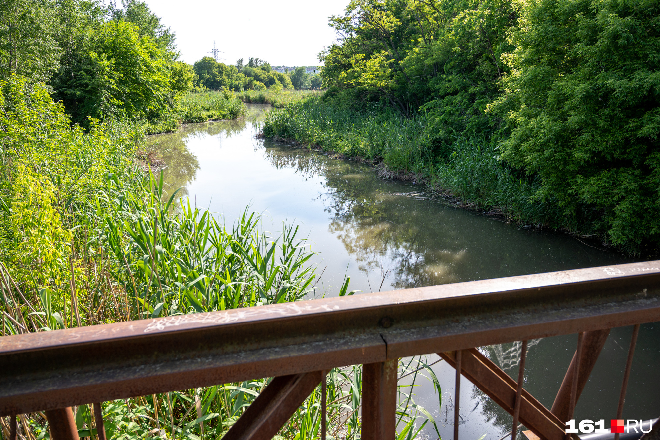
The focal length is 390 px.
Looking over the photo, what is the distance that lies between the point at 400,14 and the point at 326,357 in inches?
677

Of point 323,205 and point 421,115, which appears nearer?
point 323,205

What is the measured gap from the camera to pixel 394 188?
33.6 feet

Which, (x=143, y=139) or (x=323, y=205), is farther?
(x=143, y=139)

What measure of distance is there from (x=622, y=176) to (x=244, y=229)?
548 cm

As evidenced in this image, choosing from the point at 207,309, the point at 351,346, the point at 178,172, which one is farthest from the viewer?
the point at 178,172

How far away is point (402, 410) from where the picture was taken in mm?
2977

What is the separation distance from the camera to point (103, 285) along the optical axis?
10.5ft

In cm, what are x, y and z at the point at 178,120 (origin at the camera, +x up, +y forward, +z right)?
(644, 2534, -986)

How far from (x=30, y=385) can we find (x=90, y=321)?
2495 mm

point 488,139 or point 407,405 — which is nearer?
point 407,405

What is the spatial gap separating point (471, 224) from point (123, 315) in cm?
652

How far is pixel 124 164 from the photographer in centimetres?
709

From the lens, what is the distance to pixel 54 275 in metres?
2.28

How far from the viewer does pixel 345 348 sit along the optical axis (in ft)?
2.42

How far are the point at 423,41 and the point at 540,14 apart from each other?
8131 millimetres

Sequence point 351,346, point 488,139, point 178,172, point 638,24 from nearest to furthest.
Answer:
point 351,346, point 638,24, point 488,139, point 178,172

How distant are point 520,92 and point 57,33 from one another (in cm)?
1747

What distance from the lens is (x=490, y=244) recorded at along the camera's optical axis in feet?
22.5

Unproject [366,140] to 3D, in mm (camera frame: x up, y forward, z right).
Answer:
(2649, 12961, 1210)

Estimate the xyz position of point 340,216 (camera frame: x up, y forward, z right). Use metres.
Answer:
(0.08, 8.32, 0.22)

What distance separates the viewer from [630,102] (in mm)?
5312

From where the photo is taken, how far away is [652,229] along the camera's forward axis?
5.32 meters
